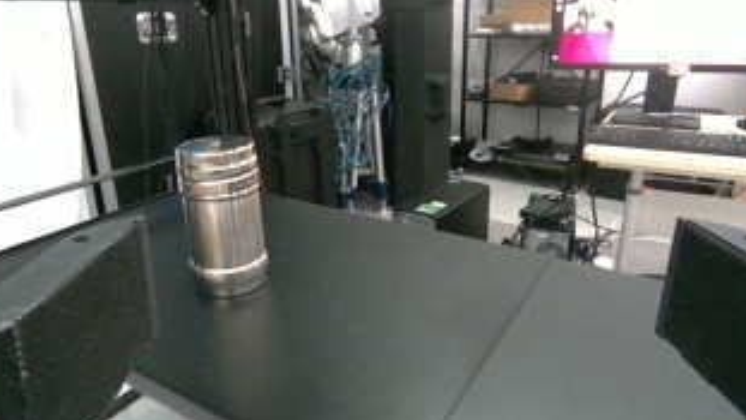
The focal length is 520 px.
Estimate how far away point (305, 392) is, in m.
0.21
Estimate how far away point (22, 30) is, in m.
1.57
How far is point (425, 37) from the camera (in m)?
2.33
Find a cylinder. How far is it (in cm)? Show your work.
Location: (217, 162)
Endpoints: (214, 139), (230, 296)
Size in pixels = sqrt((230 - 214)^2 + (296 - 139)^2) = 158 px
True size: about 8.3 cm
Depth = focal length * true size / size in pixels = 520 * 8.3 / 158 = 27.3 cm
